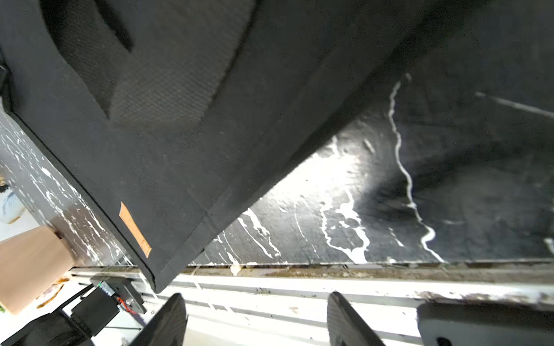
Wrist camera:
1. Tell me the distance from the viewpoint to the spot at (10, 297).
36.0 centimetres
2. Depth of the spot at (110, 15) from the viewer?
11.0 centimetres
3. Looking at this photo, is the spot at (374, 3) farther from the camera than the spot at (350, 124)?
no
